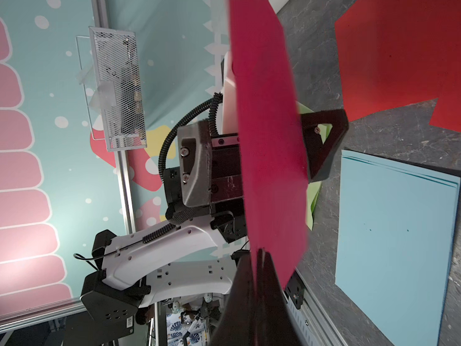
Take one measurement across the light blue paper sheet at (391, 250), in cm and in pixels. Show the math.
True size ≈ 15.5 cm
Opposite edges: (338, 244), (450, 257)
Apparent size = √((450 - 338)² + (257 - 244)²) = 113 px
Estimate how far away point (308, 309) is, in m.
0.460
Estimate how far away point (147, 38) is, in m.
0.594
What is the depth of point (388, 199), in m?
0.261
